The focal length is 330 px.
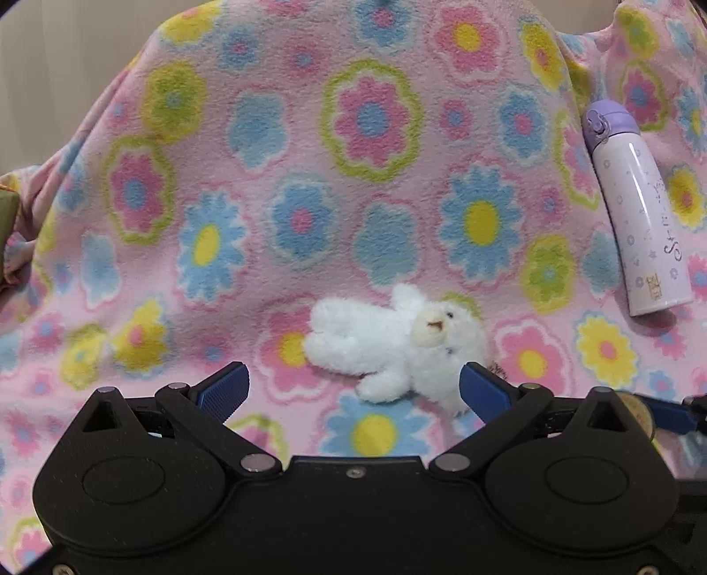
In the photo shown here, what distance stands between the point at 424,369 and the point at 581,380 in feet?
0.372

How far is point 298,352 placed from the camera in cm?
21.7

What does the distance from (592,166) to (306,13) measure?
256 mm

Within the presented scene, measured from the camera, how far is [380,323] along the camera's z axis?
191mm

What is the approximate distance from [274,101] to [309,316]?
14.7cm

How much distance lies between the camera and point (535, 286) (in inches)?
8.55

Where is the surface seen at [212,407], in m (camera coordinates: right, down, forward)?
(-0.051, 0.042, 0.103)

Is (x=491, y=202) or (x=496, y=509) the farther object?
(x=491, y=202)

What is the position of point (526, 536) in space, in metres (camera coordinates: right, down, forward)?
(0.027, 0.040, 0.037)

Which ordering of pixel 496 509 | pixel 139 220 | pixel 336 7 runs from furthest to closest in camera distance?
pixel 139 220, pixel 336 7, pixel 496 509

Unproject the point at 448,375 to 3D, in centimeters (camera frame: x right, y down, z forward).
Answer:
(5.0, 4.8, 17.2)

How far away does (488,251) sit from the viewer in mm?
212

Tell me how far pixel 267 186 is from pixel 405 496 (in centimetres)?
19.5

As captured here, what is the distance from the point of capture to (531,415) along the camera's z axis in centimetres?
7.5

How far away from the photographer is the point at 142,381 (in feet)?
0.639

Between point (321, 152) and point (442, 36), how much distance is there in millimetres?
122

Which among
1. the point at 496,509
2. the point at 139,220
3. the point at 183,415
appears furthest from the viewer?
the point at 139,220

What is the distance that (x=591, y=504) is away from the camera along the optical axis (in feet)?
0.126

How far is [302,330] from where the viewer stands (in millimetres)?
220

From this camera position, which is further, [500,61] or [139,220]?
[139,220]

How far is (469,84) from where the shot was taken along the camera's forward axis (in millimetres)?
183

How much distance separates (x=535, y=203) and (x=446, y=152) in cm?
7.3
